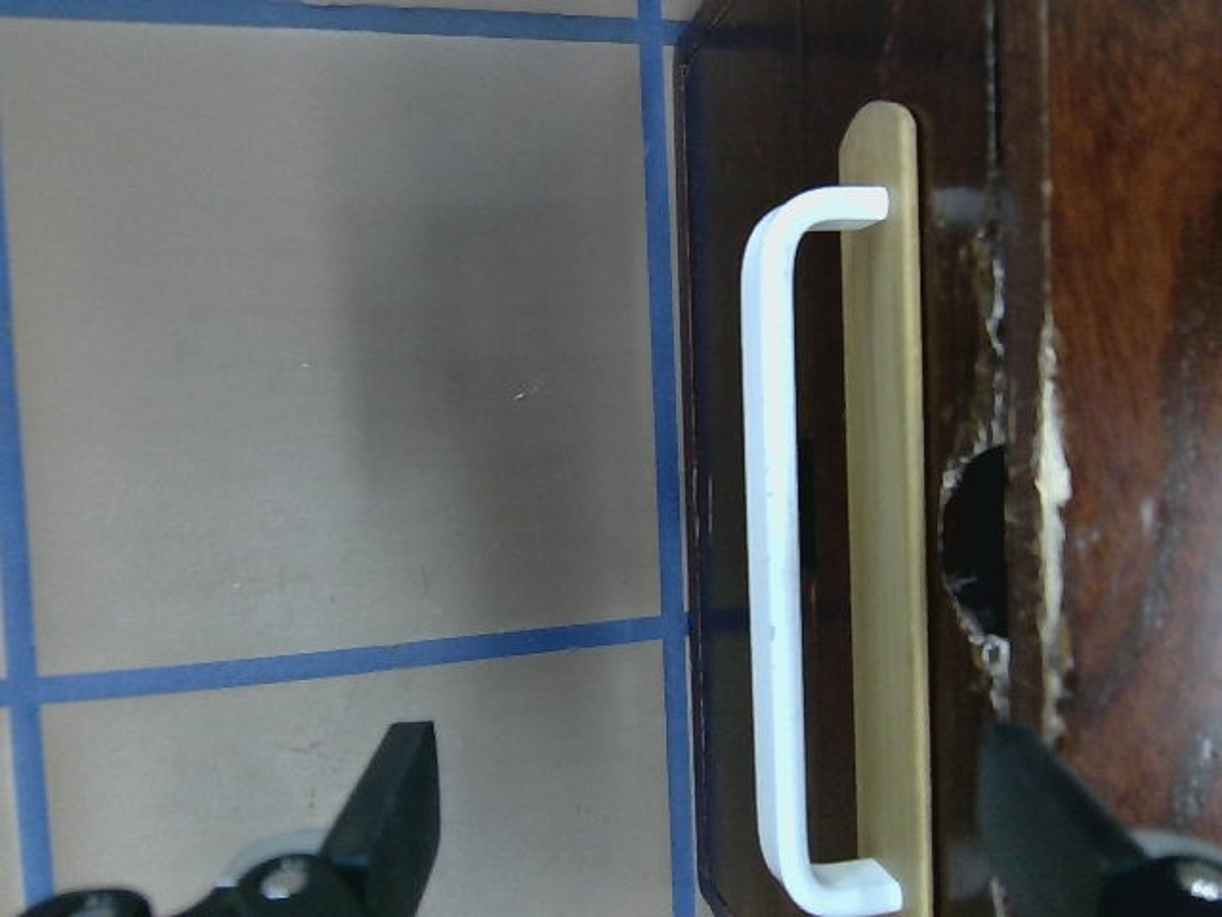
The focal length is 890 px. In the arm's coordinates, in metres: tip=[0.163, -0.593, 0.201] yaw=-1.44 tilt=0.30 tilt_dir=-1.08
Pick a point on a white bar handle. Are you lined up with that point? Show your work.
White bar handle: pixel (829, 889)
Spot straight below the gripper: (525, 506)
Gap right in the picture: about 0.045 m
Gap up in the picture: about -0.070 m
Picture right, in the arm's axes = (cos(yaw), sin(yaw)) = (cos(-1.44), sin(-1.44)) = (0.130, -0.991)
Picture up, in the arm's axes = (-sin(yaw), cos(yaw)) = (0.991, 0.130)
Move = gap right * picture right + gap up * picture up = 0.045 * (0.130, -0.991) + (-0.070) * (0.991, 0.130) = (-0.064, -0.054) m
Goal = tip + move = (0.163, -0.593) + (-0.064, -0.054) = (0.099, -0.647) m
Distance to move = sqrt((-0.064)^2 + (-0.054)^2) = 0.084 m
Lined up (within 0.02 m)? 0.084 >= 0.02, so no
